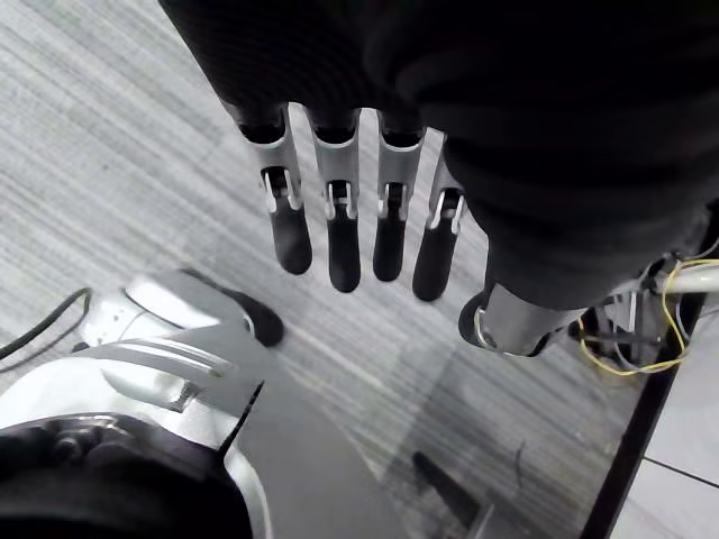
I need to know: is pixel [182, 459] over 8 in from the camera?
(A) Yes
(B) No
B
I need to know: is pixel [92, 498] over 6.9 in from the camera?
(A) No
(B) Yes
A
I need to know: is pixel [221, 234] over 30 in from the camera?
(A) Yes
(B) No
B
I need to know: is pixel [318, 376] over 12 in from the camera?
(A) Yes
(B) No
A
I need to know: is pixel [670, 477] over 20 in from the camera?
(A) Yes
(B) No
A
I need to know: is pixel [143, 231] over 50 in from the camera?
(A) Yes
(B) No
B
